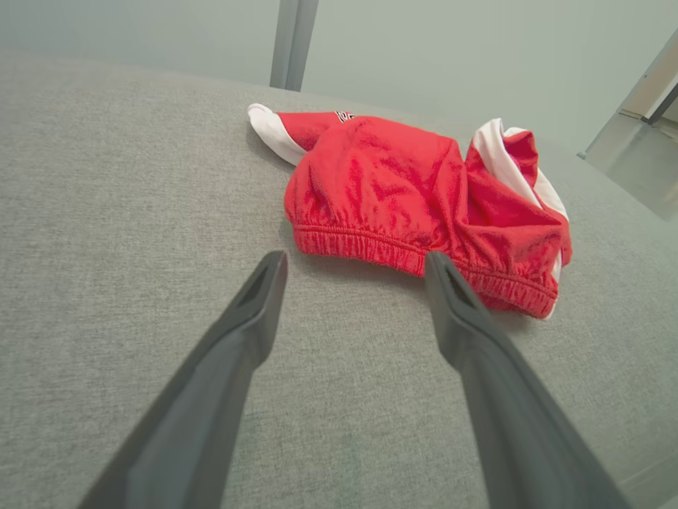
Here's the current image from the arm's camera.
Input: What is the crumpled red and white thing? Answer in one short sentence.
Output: It is a piece of clothing with an elastic waistband.
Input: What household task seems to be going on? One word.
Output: Folding
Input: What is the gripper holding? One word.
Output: Nothing
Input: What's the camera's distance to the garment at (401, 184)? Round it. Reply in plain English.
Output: It's roughly 22 cm from the lens.
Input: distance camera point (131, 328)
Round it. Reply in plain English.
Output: I'd estimate 16 cm.
